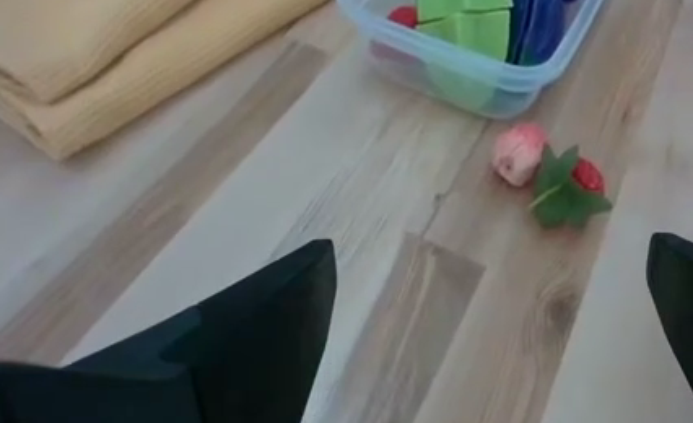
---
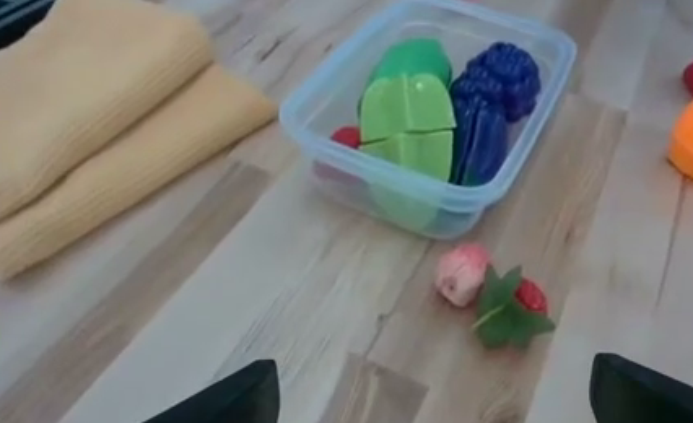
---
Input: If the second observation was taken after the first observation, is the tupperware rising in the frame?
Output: no
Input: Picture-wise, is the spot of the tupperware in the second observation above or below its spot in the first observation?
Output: below
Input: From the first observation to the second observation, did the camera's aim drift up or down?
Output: up
